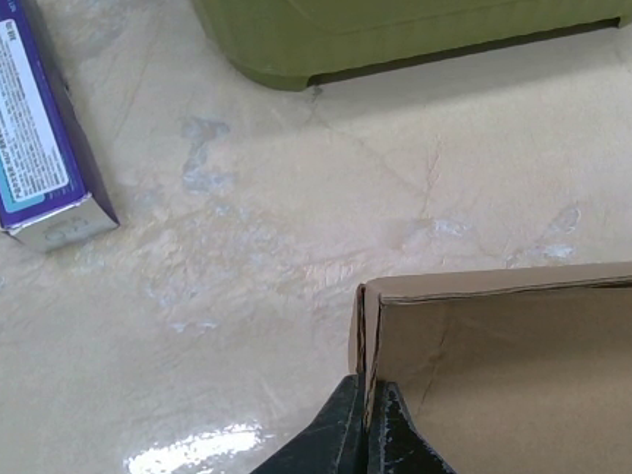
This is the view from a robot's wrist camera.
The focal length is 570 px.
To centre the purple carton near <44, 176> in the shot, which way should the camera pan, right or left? left
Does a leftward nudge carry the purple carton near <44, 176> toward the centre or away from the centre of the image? away from the centre
